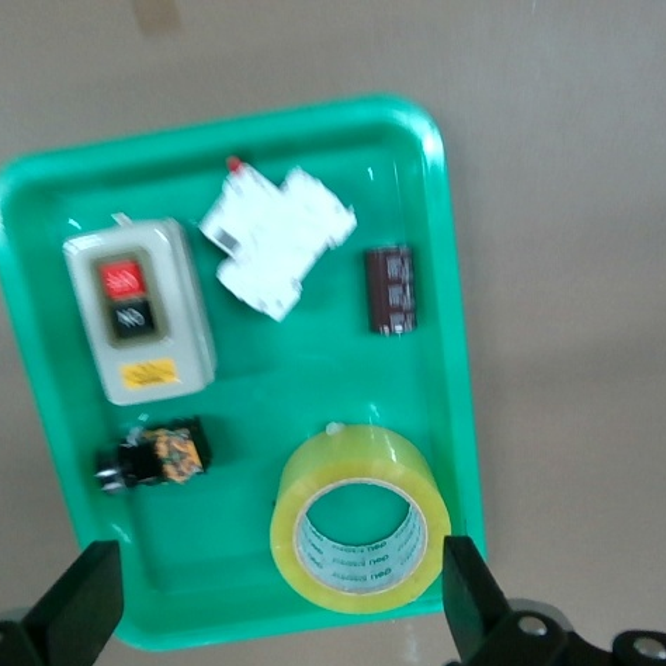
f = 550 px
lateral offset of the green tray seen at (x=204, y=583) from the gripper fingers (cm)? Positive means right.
-7.4
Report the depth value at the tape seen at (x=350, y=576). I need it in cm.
35.9
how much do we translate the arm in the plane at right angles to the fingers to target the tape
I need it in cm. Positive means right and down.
(3.1, 10.9)
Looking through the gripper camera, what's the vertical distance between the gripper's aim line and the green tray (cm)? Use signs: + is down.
13.3
